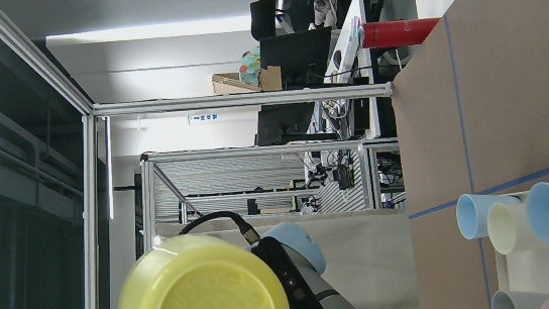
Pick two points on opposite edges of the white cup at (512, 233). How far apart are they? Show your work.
Real size ≈ 7.3 cm
Opposite edges: (499, 203), (520, 251)
Apparent size = sqrt((520 - 499)^2 + (251 - 203)^2) = 52 px
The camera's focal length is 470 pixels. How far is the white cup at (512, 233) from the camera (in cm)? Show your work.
Depth = focal length * real size / apparent size = 470 * 7.3 / 52 = 66.0 cm
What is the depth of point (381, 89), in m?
1.364
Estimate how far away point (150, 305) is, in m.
0.169
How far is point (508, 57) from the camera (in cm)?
78.2
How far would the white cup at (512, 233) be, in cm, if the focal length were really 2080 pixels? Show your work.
Depth = focal length * real size / apparent size = 2080 * 7.3 / 52 = 292.0 cm
